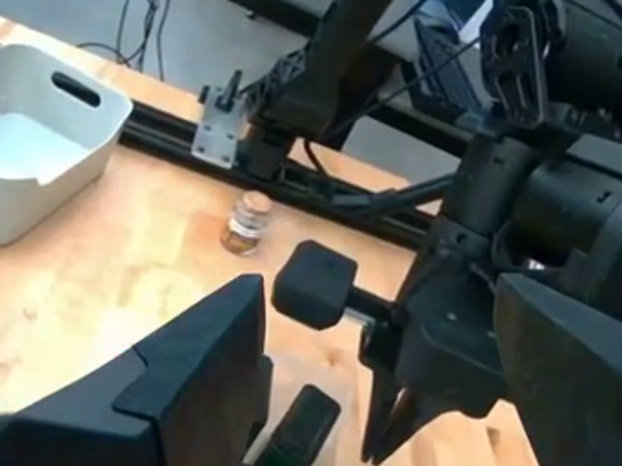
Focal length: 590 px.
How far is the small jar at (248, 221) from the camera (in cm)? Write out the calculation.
True size ≈ 6.8 cm
Edges: (235, 253), (261, 193)
Apparent size = √((261 − 235)² + (253 − 193)²) = 65 px
Depth = focal length × true size / apparent size = 590 × 6.8 / 65 = 61.7 cm
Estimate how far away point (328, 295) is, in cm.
31.7
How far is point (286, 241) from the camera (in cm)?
66.8
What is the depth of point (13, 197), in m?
0.457
